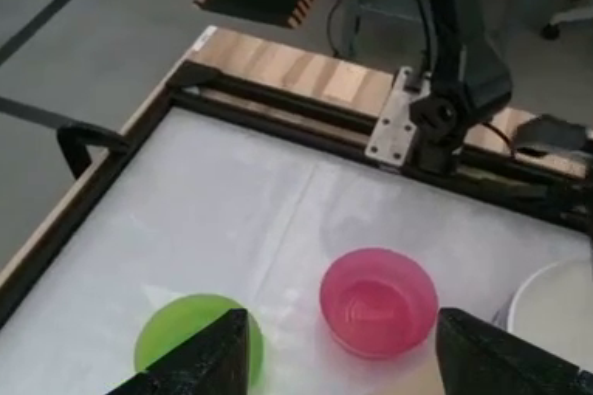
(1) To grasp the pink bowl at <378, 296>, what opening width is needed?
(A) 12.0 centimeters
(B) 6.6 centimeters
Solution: (A) 12.0 centimeters
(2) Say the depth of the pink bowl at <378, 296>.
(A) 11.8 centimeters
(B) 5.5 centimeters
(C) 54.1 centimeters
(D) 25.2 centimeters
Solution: (C) 54.1 centimeters
